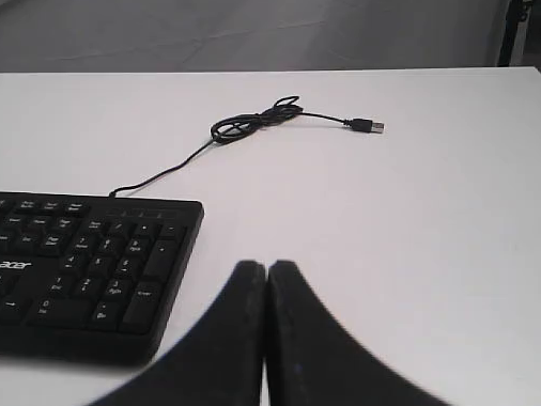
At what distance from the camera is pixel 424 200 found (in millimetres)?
411

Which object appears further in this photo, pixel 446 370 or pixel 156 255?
pixel 156 255

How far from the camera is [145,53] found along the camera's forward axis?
101.3 cm

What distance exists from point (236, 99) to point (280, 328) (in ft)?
1.616

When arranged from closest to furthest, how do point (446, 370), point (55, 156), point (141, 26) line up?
1. point (446, 370)
2. point (55, 156)
3. point (141, 26)

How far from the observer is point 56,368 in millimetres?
292

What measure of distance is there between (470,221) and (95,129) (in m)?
0.354

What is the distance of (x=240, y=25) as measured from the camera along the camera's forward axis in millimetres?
970

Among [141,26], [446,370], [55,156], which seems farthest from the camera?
[141,26]

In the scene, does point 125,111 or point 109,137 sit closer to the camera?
point 109,137

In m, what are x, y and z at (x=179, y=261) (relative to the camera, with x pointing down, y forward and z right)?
(0.036, 0.331, -0.057)

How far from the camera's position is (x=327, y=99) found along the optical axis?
55.6 centimetres

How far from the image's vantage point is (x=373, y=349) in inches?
11.86

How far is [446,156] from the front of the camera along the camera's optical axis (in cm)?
46.1

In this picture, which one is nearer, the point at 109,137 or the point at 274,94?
the point at 109,137

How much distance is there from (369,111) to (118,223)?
0.292 metres

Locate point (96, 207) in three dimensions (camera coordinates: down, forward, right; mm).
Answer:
(3, 366, -121)

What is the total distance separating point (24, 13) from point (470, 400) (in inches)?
39.62

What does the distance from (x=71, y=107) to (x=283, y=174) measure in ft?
0.868

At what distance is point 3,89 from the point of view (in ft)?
1.976

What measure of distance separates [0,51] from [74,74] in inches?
20.04

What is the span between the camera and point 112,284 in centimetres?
31.0

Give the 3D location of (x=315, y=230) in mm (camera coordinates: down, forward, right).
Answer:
(20, 384, 33)
